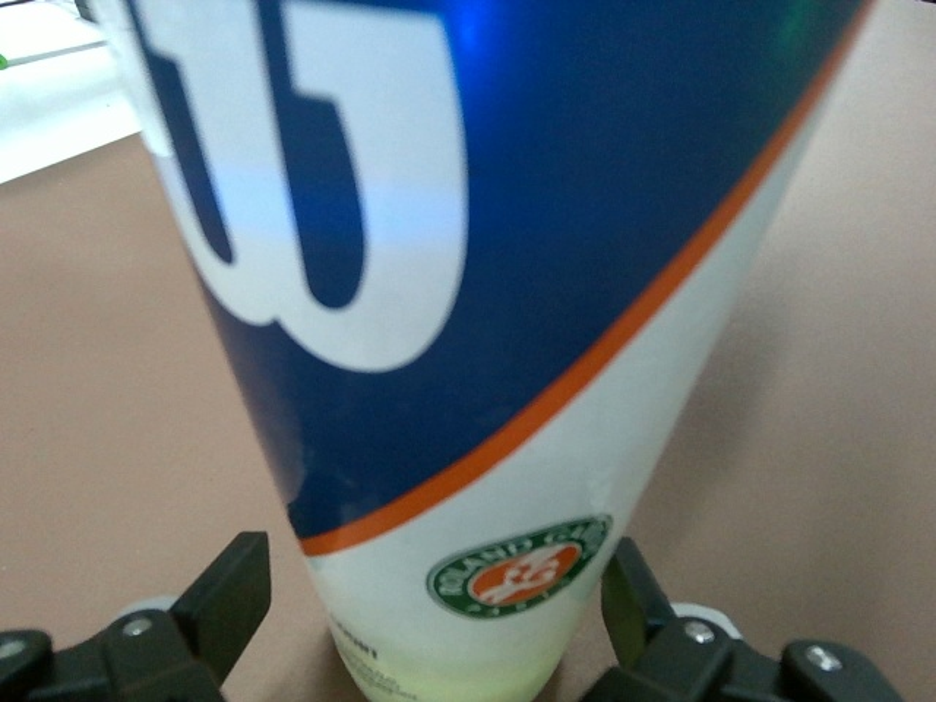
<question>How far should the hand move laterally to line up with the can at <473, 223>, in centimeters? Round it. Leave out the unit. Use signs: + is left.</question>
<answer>-1</answer>
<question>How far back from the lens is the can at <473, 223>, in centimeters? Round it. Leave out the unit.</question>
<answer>5</answer>
